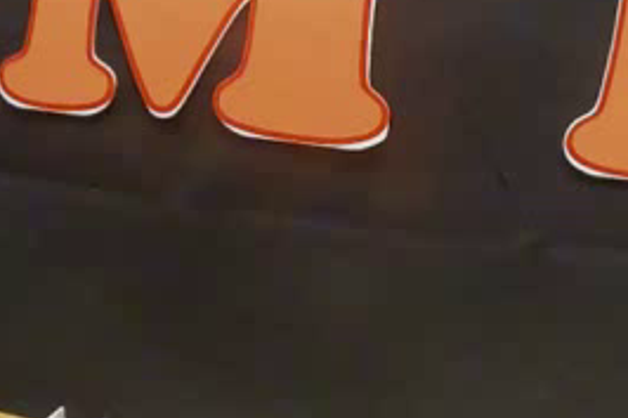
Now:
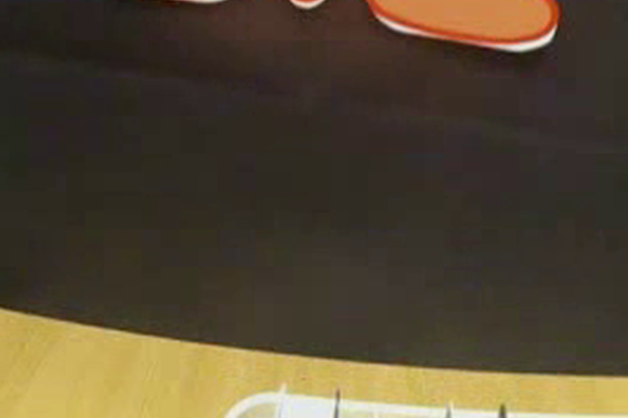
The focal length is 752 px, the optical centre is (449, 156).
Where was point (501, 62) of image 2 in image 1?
[343, 161]
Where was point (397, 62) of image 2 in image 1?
[249, 165]
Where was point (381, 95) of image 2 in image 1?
[237, 196]
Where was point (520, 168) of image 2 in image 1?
[376, 264]
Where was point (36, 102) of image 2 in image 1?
out of view
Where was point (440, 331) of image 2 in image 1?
out of view
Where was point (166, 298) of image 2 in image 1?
[74, 391]
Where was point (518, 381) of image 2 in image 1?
out of view
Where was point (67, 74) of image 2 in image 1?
out of view
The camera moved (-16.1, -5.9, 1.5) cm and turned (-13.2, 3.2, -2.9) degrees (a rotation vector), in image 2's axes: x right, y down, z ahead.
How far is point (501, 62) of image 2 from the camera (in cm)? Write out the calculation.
Same point in image 1: (343, 161)
Lens distortion: too large to triangulate
Estimated depth ≈ 58.9 cm
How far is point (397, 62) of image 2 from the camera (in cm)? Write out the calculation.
Same point in image 1: (249, 165)
Lens distortion: too large to triangulate
Estimated depth ≈ 58.2 cm
